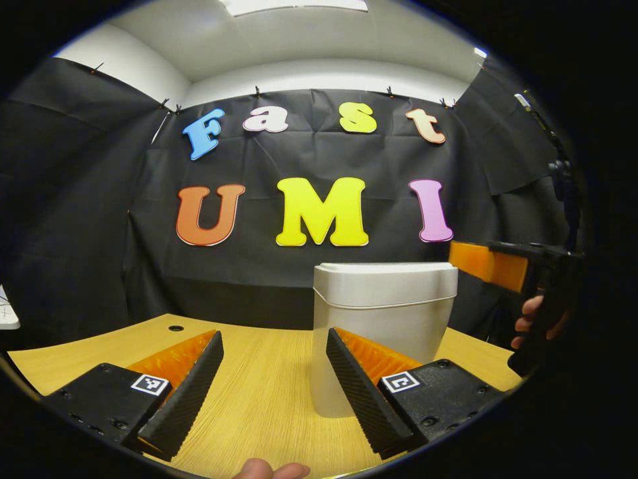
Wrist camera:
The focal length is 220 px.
1. Of the bin seen at column 384, row 319 and the desk seen at column 253, row 392, which one is farther from the camera?
desk
2. What is the depth value of the spot at pixel column 245, row 281? In centimeters, please. No need to be exact. Just the number.
67
3. Depth estimate for the spot at pixel column 405, row 209, please. In centimeters, please. No need to be exact. Just the number.
76
